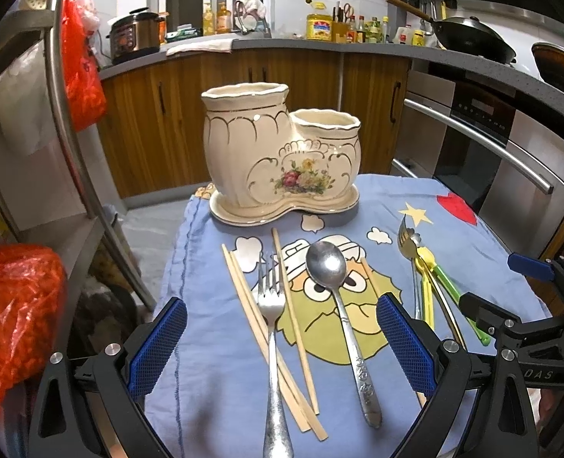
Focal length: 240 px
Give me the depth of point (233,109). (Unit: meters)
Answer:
0.180 meters
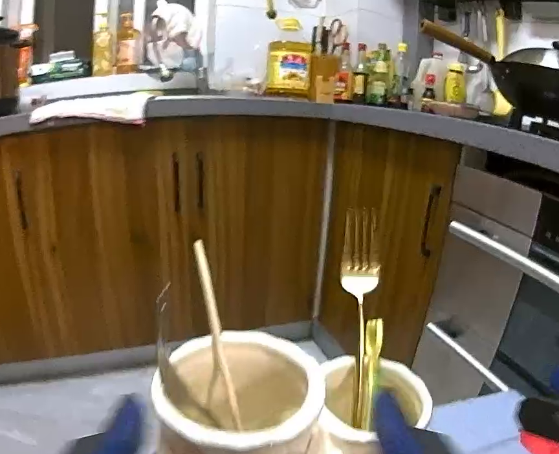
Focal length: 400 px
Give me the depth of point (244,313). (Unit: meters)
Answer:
1.209 meters
